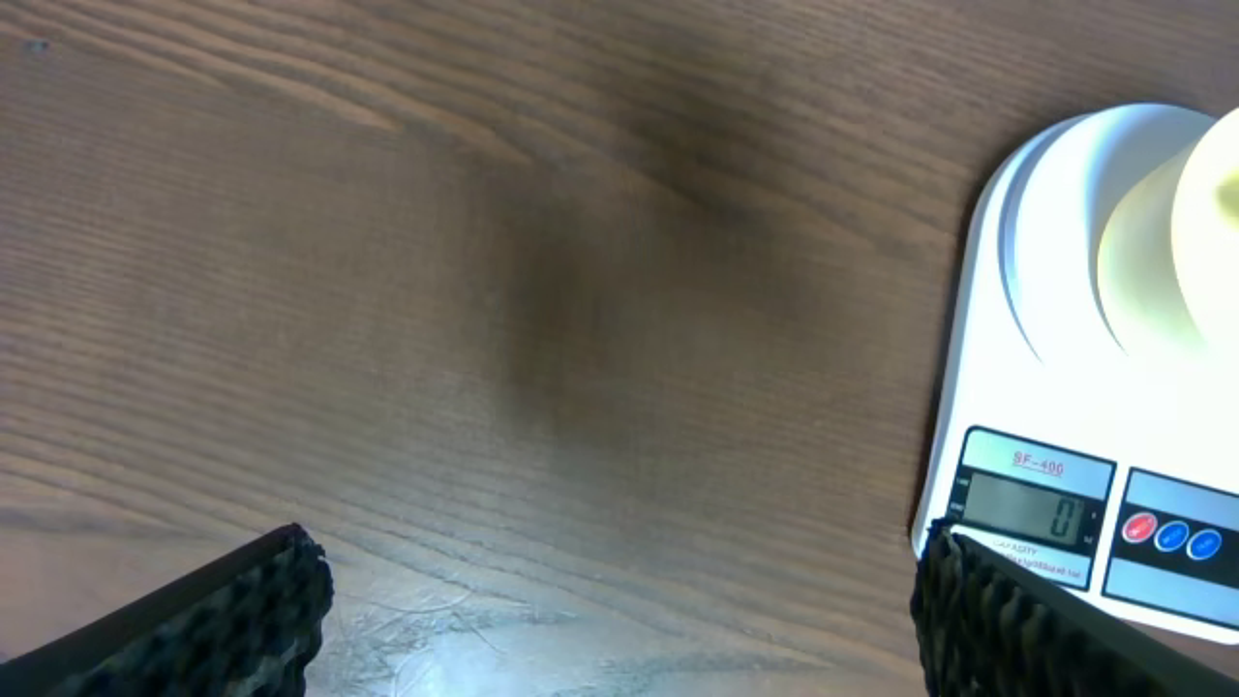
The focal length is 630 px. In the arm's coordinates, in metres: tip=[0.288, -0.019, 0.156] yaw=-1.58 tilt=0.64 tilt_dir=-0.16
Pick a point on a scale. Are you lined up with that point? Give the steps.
Scale: at (1081, 477)
Spot straight below the gripper: (574, 502)
Gap right in the image ≈ 0.209 m
Gap up in the image ≈ 0.012 m
Image right, in the arm's axes = (cos(yaw), sin(yaw)) = (cos(-1.58), sin(-1.58)) = (-0.009, -1.000)
Image up, in the arm's axes = (-sin(yaw), cos(yaw)) = (1.000, -0.009)
Move = gap right * image right + gap up * image up = 0.209 * (-0.009, -1.000) + 0.012 * (1.000, -0.009) = (0.010, -0.209) m
Target = tip + move = (0.288, -0.019) + (0.010, -0.209) = (0.298, -0.228) m
Distance to move = sqrt(0.010^2 + (-0.209)^2) = 0.209 m
Lined up (within 0.02 m)? 0.209 >= 0.02, so no
